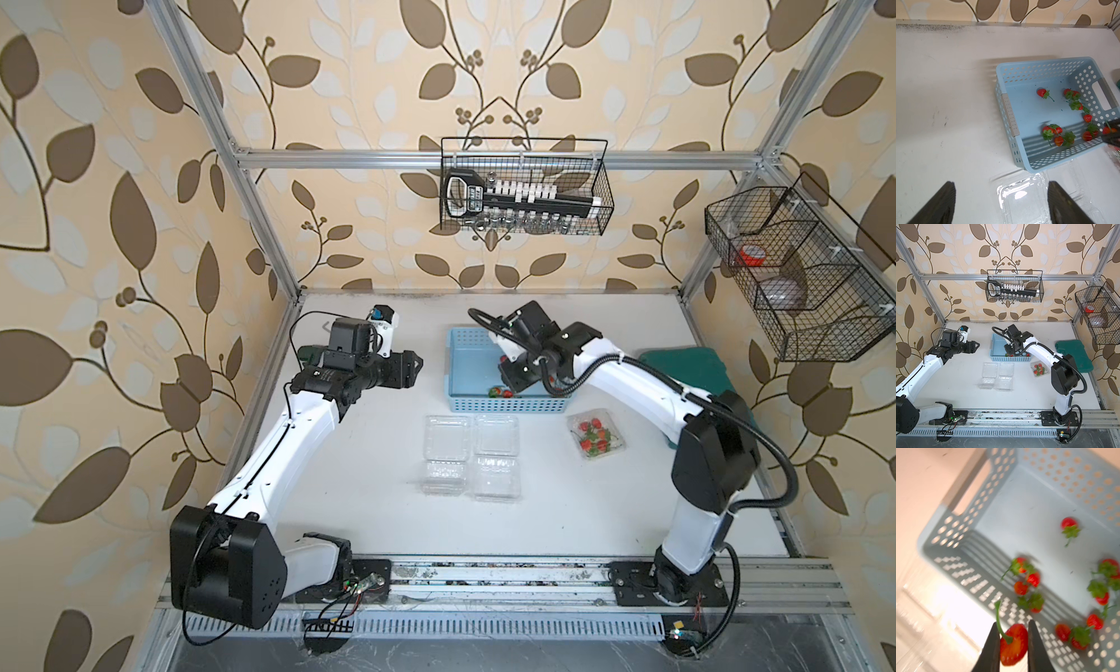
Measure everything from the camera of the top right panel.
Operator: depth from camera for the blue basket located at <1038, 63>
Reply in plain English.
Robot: Close to 32.3 centimeters.
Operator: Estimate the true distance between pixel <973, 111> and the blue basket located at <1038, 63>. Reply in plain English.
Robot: Around 19.0 centimeters, point to point.
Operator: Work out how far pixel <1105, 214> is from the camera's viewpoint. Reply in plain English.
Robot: That's 32.6 centimeters.
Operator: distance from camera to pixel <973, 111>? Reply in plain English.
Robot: That's 31.3 centimeters.
